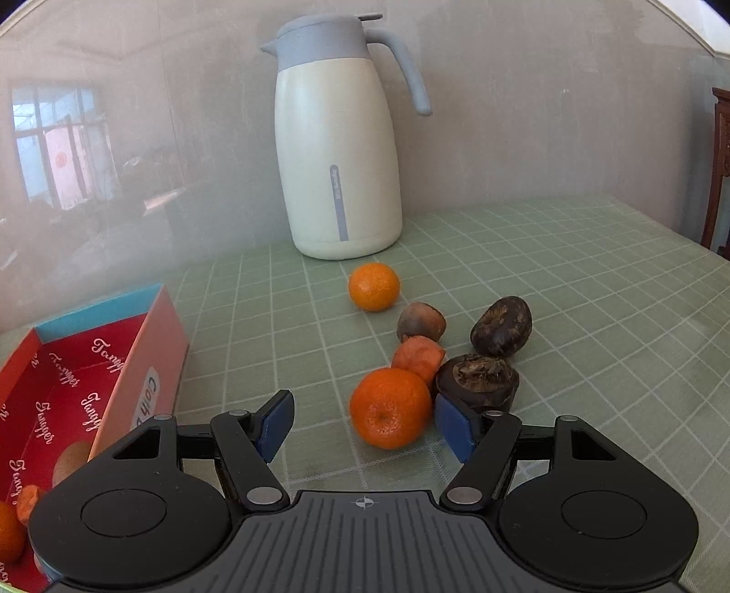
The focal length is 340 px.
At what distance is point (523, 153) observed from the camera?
451 mm

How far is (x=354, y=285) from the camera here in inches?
10.01

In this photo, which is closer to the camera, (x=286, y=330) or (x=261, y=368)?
(x=261, y=368)

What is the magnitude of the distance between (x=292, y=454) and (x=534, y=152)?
21.36 inches

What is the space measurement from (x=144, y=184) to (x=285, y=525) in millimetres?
461

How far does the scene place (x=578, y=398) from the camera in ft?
0.544

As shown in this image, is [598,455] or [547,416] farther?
[547,416]

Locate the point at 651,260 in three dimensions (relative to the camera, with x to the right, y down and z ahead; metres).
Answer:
(0.331, -0.063, 0.283)

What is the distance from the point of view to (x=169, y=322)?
0.739 ft

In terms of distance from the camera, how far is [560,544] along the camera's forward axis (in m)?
0.041

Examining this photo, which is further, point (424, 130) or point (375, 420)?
point (424, 130)

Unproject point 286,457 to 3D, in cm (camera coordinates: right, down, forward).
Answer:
(-4.0, 7.4, 16.4)

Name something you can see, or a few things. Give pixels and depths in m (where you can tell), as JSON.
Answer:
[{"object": "white thermos jug", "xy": [338, 151], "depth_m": 0.292}, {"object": "green checked tablecloth", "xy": [570, 319], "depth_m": 0.225}, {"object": "brown-orange fruit", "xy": [421, 322], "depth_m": 0.206}, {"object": "red box", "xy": [73, 388]}, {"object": "large orange", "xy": [389, 407], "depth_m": 0.144}, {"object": "kiwi", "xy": [73, 461]}]

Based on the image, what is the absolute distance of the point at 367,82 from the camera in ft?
0.901

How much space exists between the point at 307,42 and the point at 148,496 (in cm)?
35.0

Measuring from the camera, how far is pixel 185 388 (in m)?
0.215

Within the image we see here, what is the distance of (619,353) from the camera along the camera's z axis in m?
0.186

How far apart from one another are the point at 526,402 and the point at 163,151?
467 mm
